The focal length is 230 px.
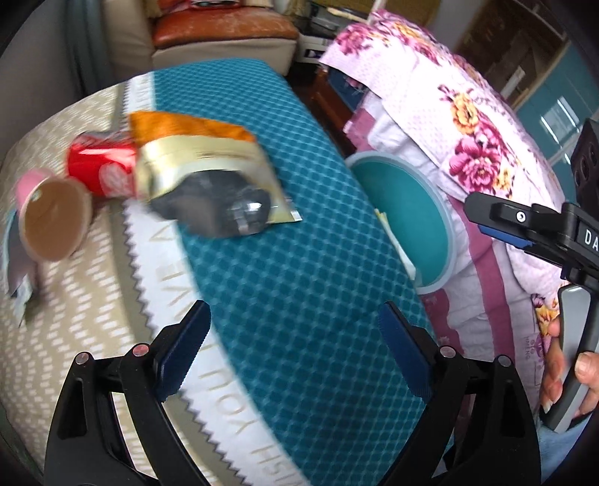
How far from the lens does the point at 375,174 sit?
0.370 meters

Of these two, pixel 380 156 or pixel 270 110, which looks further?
pixel 380 156

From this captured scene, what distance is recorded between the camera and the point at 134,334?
12.9cm

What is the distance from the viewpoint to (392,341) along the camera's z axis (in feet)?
0.305

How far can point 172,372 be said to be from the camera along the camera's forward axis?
66mm

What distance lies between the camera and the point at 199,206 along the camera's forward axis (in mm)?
136

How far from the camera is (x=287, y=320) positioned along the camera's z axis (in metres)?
0.162

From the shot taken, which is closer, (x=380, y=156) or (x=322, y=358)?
(x=322, y=358)

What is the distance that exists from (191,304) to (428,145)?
20.28 inches

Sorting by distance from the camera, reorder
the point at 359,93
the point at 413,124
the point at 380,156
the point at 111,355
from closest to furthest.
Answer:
1. the point at 111,355
2. the point at 380,156
3. the point at 413,124
4. the point at 359,93

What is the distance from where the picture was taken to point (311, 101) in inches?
33.40

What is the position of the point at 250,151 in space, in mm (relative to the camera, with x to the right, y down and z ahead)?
(-32, -69, 161)

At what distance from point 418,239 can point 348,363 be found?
0.330m

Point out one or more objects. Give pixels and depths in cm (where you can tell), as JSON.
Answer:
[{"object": "pink paper cup", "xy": [52, 221]}, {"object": "red cola can", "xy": [101, 168], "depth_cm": 12.3}, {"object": "pale wrapper", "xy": [17, 262]}, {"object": "teal tablecloth", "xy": [300, 299], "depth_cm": 17.1}]

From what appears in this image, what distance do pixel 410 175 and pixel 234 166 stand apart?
34.0 cm

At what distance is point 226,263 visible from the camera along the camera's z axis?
168 millimetres

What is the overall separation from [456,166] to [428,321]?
33.5 centimetres

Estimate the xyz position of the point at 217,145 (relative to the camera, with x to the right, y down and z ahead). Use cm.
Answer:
(-5.1, -6.6, 13.8)
